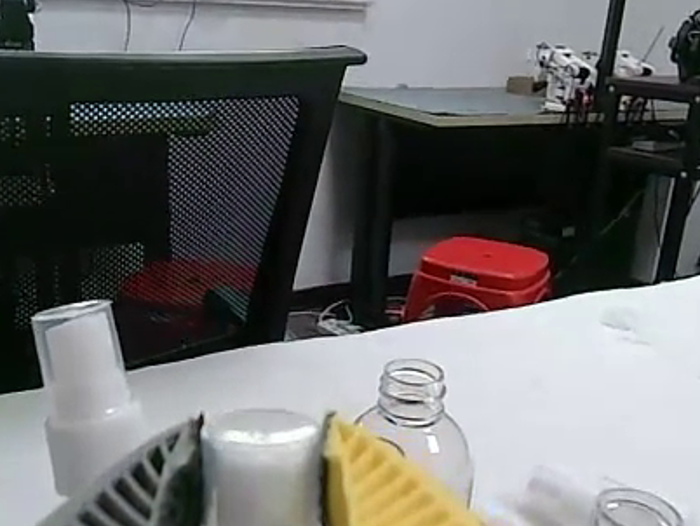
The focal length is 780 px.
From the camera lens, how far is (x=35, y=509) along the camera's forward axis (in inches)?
14.38

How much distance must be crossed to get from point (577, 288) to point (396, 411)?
2.323m

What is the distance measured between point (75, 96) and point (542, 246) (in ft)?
7.657

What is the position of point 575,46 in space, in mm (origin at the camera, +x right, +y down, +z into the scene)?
(811, -783, 2948)

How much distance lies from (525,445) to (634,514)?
0.252m

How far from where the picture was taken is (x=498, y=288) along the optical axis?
1.762 m

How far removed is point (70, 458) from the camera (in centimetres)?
18.5

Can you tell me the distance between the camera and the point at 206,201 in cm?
59.8

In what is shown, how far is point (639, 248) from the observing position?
292.8 cm

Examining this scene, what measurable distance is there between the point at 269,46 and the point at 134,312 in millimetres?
1796

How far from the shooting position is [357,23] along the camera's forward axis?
2.455 m

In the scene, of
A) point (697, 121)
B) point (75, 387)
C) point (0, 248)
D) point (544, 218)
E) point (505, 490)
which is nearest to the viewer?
point (75, 387)

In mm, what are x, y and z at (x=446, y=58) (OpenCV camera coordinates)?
(321, -685, 2688)

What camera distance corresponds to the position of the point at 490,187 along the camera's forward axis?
8.751 ft

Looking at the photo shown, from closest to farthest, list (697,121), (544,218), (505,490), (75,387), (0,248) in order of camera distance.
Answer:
(75,387) < (505,490) < (0,248) < (697,121) < (544,218)

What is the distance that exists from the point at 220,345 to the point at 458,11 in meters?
2.211

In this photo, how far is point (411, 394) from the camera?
0.244 meters

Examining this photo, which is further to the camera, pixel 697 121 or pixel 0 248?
pixel 697 121

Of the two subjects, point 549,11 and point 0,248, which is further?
point 549,11

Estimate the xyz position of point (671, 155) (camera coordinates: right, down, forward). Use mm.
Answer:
(786, -262, 2017)

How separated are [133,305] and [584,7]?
2.678 m

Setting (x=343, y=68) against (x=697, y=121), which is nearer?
(x=343, y=68)

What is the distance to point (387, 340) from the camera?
1.830 feet
